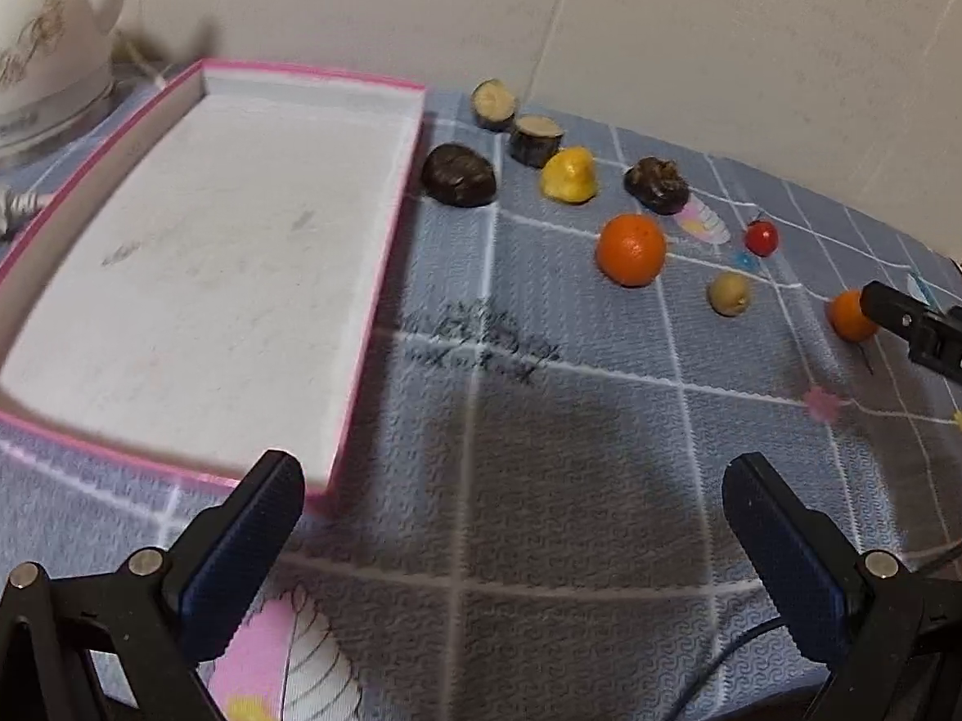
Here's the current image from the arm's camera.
The width across the yellow fruit at pixel column 570, row 175 works out to 0.04 m.
The distance between the lens and the yellow fruit at pixel column 570, row 175 is 0.32 m.
